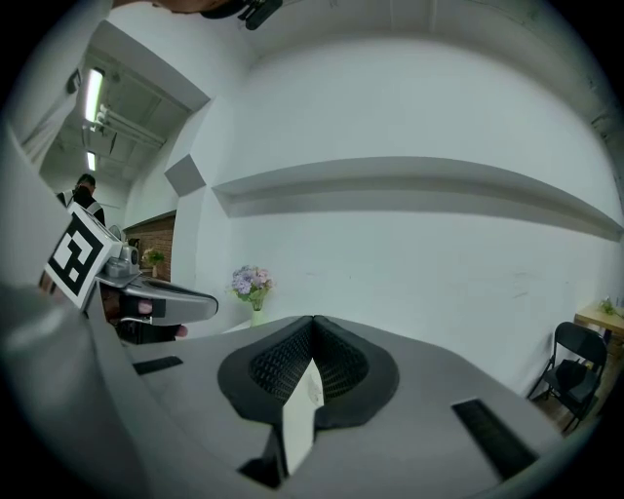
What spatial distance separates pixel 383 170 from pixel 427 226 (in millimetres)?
294

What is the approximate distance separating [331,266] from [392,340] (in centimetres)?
56.7

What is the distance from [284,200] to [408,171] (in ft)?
1.934

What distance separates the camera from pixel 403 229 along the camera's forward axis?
54.8 centimetres

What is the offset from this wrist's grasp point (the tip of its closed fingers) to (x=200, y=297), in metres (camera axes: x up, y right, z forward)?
(-0.003, -0.117, 0.029)

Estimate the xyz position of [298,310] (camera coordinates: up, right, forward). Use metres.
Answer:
(-0.307, -0.067, 0.676)

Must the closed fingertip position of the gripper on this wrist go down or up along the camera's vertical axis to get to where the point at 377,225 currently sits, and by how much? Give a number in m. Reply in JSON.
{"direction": "up", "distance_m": 0.142}

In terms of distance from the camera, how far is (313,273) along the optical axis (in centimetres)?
66.4

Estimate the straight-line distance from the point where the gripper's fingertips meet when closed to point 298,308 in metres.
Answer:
0.623

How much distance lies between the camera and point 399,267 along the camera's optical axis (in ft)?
1.787

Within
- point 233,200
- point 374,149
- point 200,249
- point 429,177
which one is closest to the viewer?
point 374,149

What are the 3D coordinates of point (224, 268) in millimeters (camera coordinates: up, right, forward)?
(-141, -571, 870)

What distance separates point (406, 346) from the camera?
0.065 m

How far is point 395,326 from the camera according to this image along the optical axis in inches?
20.77

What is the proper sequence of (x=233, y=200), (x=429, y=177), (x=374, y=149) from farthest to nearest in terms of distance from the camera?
(x=233, y=200)
(x=429, y=177)
(x=374, y=149)

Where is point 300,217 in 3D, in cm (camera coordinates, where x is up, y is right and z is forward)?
(14.0, -5.8, 70.1)

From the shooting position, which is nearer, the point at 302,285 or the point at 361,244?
the point at 361,244

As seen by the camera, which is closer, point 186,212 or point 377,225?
point 377,225

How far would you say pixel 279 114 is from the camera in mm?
609

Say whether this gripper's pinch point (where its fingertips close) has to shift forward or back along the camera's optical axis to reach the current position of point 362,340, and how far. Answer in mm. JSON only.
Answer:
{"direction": "back", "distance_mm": 30}

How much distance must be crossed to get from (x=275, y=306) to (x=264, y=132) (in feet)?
2.977

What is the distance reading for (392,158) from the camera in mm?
441

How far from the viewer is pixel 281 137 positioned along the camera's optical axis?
23.05 inches

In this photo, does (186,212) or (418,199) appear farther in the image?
(186,212)

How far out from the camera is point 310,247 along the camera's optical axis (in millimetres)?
676

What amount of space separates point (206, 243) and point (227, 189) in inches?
13.47

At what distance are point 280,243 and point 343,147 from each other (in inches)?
20.18
